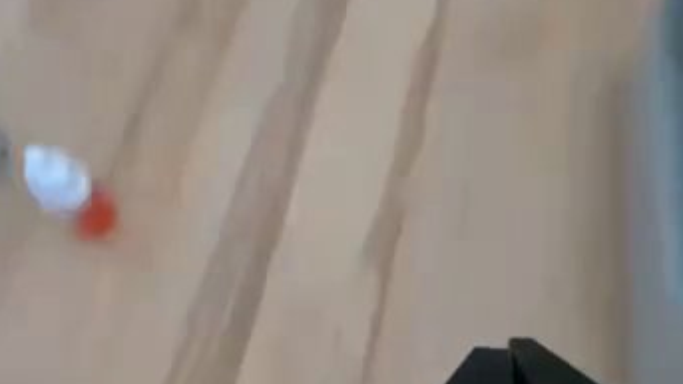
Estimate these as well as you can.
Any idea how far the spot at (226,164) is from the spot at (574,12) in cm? 19cm
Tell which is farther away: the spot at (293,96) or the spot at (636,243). the spot at (293,96)
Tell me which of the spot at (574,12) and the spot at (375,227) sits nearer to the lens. the spot at (375,227)
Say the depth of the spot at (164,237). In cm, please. 27cm
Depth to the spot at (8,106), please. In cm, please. 31cm
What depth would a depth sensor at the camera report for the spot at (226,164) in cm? 29cm
